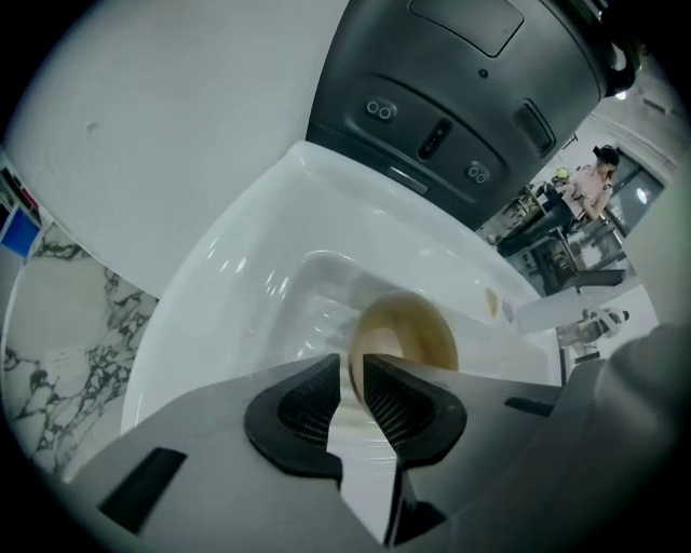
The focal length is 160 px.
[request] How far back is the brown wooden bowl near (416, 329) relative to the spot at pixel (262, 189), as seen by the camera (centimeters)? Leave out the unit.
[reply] 3.0
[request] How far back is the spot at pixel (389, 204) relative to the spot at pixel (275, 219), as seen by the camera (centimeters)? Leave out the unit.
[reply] 4.8
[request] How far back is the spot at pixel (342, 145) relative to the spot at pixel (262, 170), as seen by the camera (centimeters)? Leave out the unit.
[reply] 16.4
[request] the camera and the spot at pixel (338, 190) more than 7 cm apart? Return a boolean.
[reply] true
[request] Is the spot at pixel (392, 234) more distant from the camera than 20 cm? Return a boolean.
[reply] false
